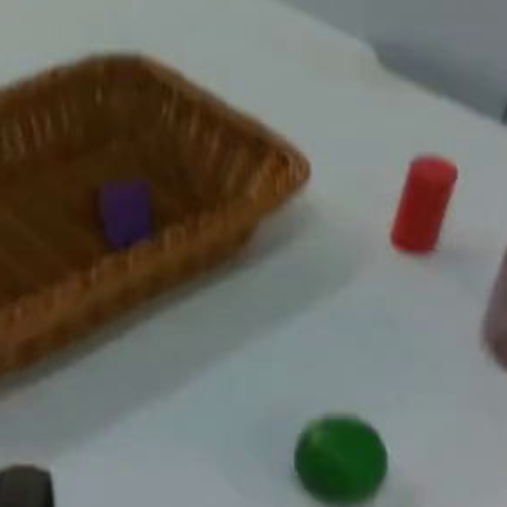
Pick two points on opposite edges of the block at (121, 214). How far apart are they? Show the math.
Actual span ≈ 3.5 cm
Edge pixels: (99, 216), (154, 213)
Span in the image = √((154 − 99)² + (216 − 213)²) = 55 px
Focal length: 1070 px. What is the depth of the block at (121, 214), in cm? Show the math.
Depth = focal length × actual span ÷ span in the image = 1070 × 3.5 ÷ 55 = 68.1 cm
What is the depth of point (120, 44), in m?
0.907
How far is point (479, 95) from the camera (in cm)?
87.5
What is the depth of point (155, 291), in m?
0.637
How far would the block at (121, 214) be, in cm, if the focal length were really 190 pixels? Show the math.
Depth = focal length × actual span ÷ span in the image = 190 × 3.5 ÷ 55 = 12.1 cm
